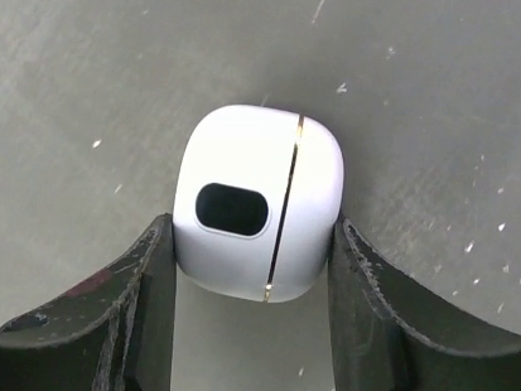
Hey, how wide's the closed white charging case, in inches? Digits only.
1.7

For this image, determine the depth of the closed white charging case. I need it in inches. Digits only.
5.0

